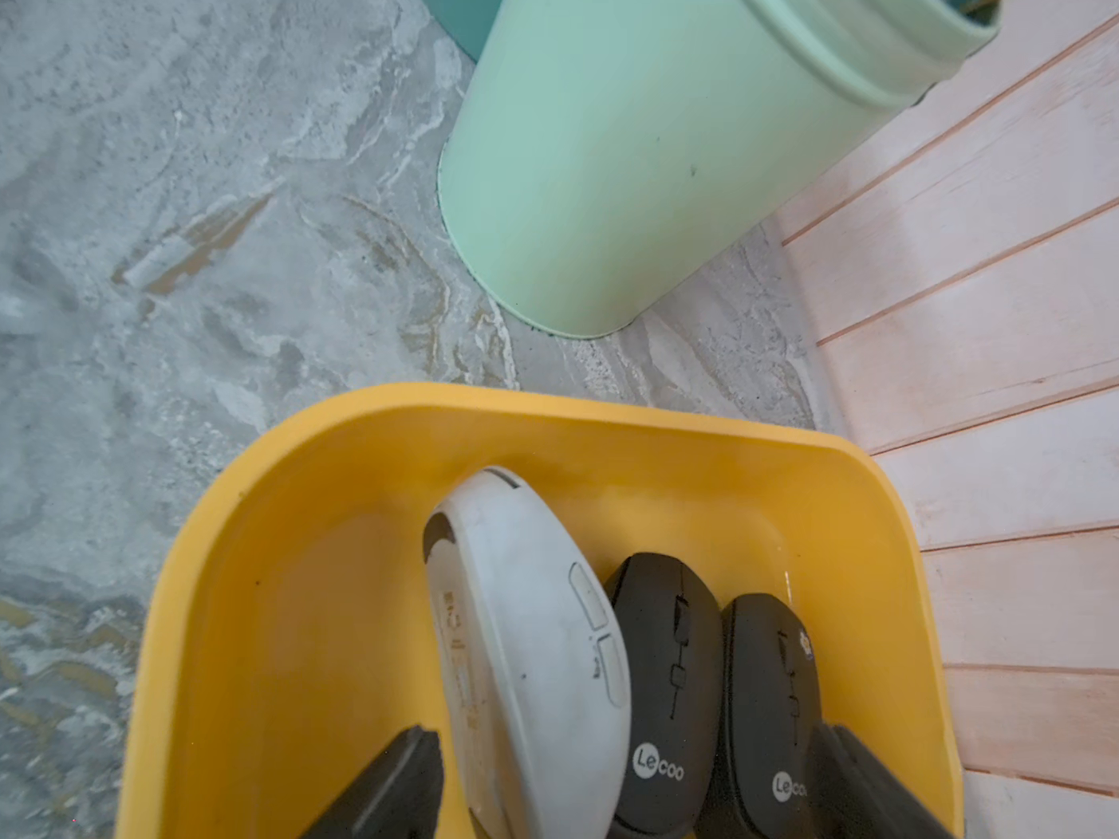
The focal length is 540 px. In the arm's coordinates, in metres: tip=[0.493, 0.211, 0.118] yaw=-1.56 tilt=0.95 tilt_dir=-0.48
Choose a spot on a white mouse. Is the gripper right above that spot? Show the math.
White mouse: at (524, 683)
Going straight down, the gripper lands at: (545, 730)
Error right in the picture ≈ -0.005 m
Error up in the picture ≈ 0.009 m
Picture right, in the arm's axes = (cos(yaw), sin(yaw)) = (cos(-1.56), sin(-1.56)) = (0.011, -1.000)
Picture up, in the arm's axes = (-sin(yaw), cos(yaw)) = (1.000, 0.011)
Move = error right * picture right + error up * picture up = -0.005 * (0.011, -1.000) + 0.009 * (1.000, 0.011) = (0.009, 0.005) m
Target = tip + move = (0.493, 0.211) + (0.009, 0.005) = (0.502, 0.216) m
Length of the move = sqrt(0.009^2 + 0.005^2) = 0.010 m
Lined up (within 0.02 m)? 0.010 < 0.02, so yes
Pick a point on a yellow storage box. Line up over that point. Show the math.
Yellow storage box: at (226, 608)
Going straight down, the gripper lands at: (545, 730)
Error right in the picture ≈ -0.066 m
Error up in the picture ≈ 0.024 m
Picture right, in the arm's axes = (cos(yaw), sin(yaw)) = (cos(-1.56), sin(-1.56)) = (0.011, -1.000)
Picture up, in the arm's axes = (-sin(yaw), cos(yaw)) = (1.000, 0.011)
Move = error right * picture right + error up * picture up = -0.066 * (0.011, -1.000) + 0.024 * (1.000, 0.011) = (0.023, 0.066) m
Target = tip + move = (0.493, 0.211) + (0.023, 0.066) = (0.516, 0.277) m
Length of the move = sqrt(0.023^2 + 0.066^2) = 0.070 m
Already lined up (within 0.02 m)? 0.070 >= 0.02, so no
